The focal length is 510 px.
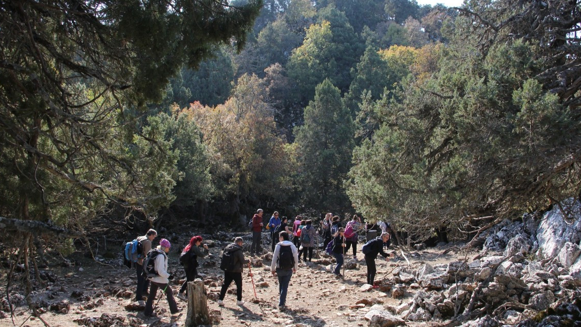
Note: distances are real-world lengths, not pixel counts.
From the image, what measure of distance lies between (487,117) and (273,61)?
5505cm

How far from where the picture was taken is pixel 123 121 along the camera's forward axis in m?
7.19

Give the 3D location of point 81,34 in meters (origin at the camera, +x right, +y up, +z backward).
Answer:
(-2.82, 1.74, -6.95)

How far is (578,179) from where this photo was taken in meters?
9.95

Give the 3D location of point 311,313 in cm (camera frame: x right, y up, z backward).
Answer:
(40, -294, -1007)

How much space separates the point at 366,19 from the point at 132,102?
72471mm

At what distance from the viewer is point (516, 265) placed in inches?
450

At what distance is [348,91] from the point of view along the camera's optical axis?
51746 millimetres

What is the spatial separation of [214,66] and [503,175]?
45.9 m

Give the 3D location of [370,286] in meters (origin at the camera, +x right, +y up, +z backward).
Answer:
(1.87, -2.87, -11.93)

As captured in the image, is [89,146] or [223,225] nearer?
[89,146]

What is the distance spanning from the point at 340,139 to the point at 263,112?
710 centimetres

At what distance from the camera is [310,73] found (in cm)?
5317

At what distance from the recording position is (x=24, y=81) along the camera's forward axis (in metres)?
6.27

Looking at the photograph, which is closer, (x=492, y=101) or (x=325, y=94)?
(x=492, y=101)

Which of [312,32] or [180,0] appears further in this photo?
[312,32]

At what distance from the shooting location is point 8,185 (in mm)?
5798

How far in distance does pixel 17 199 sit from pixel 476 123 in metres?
6.79

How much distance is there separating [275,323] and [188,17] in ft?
18.0

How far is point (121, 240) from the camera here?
2184cm

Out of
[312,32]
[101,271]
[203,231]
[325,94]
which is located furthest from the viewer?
[312,32]

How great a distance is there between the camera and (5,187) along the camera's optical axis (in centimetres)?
583

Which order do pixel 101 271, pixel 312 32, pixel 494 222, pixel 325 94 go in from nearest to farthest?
pixel 494 222
pixel 101 271
pixel 325 94
pixel 312 32
